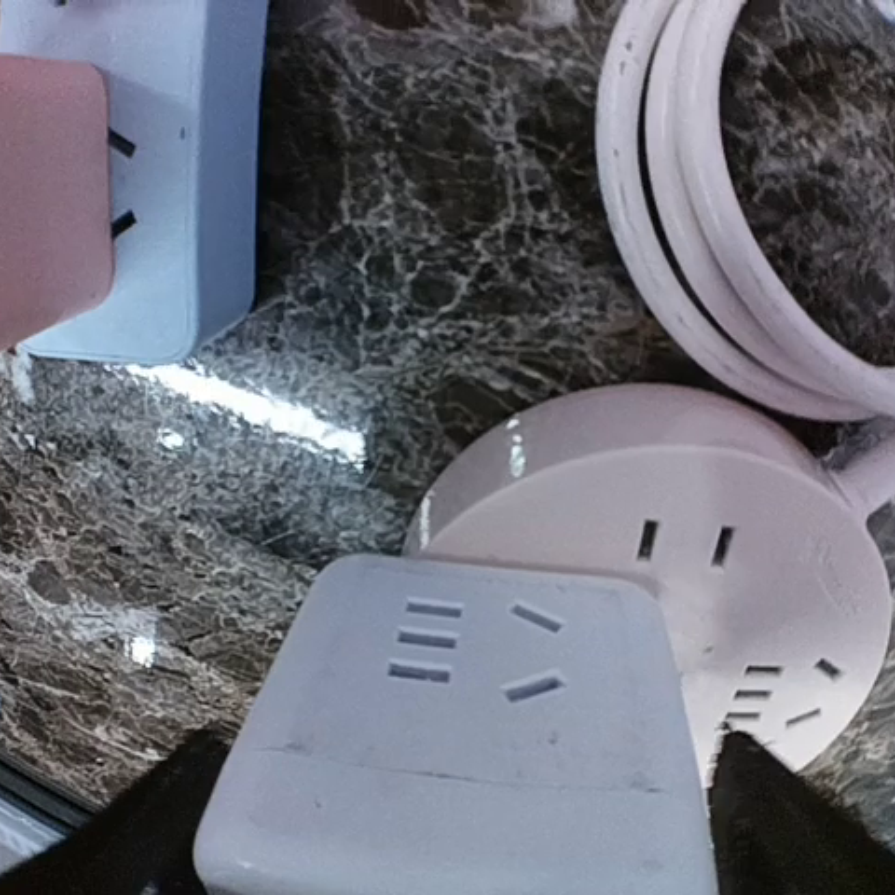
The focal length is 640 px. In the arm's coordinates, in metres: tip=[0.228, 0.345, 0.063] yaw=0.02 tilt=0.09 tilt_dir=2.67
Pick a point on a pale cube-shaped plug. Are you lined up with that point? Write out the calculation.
Pale cube-shaped plug: at (455, 729)
Spot straight below the gripper: (493, 594)
Gap right in the picture ~ 0.000 m
Gap up in the picture ~ 0.029 m (measured in the arm's xy plane; from this camera angle, the point appears below the landing spot)
Picture right, in the arm's axes = (cos(yaw), sin(yaw)) = (cos(0.02), sin(0.02)) = (1.000, 0.020)
Picture up, in the arm's axes = (-sin(yaw), cos(yaw)) = (-0.020, 1.000)
Move = gap right * picture right + gap up * picture up = 0.000 * (1.000, 0.020) + 0.029 * (-0.020, 1.000) = (-0.001, 0.029) m
Target = tip + move = (0.228, 0.345) + (-0.001, 0.029) = (0.227, 0.374) m
Length of the move = sqrt((-0.001)**2 + 0.029**2) = 0.029 m
Lined up (within 0.02 m)? 0.029 >= 0.02, so no
